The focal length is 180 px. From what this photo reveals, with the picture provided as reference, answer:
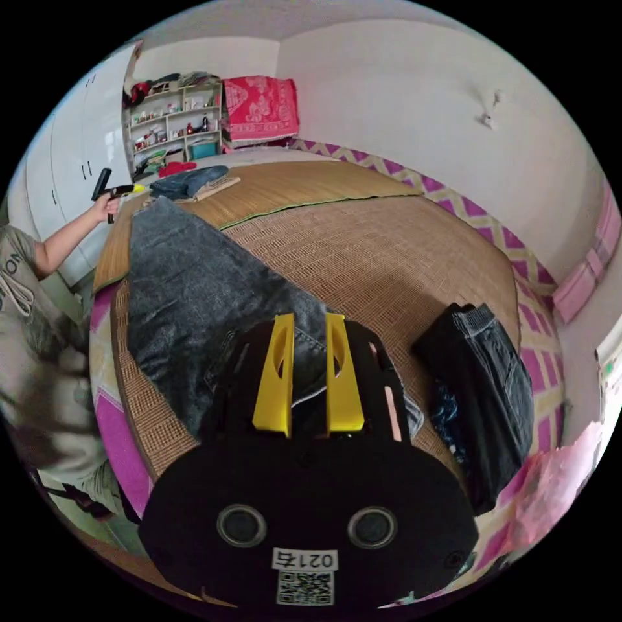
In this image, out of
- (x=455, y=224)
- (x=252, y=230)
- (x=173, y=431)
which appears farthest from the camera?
(x=455, y=224)

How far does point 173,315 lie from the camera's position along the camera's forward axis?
379 millimetres

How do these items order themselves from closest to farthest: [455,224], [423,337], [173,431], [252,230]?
[173,431] → [423,337] → [252,230] → [455,224]

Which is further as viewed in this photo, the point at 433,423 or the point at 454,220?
the point at 454,220

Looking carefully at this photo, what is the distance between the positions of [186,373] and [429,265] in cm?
94.3

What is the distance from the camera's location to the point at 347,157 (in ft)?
6.732

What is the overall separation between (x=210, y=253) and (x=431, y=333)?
68.7cm

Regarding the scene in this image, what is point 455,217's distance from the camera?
143.6 cm

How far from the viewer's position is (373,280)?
1.889ft

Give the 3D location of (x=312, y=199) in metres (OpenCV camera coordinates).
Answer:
(0.018, -0.658, 0.918)

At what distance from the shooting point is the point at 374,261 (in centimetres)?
64.0

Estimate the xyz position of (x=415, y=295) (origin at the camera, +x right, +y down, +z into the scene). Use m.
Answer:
(0.364, -0.067, 0.565)

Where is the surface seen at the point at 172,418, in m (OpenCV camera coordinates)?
(-0.291, 0.219, 0.287)

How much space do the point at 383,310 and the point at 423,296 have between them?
0.667 feet

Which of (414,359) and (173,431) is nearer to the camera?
(173,431)

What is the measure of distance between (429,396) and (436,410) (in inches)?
1.72

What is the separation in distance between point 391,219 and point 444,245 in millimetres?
366

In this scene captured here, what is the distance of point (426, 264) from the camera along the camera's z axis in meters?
0.700

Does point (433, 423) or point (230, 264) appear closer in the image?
point (433, 423)

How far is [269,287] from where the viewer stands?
467mm

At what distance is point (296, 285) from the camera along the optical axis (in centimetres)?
51.1

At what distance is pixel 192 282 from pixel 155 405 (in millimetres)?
334

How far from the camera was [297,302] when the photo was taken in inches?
17.65
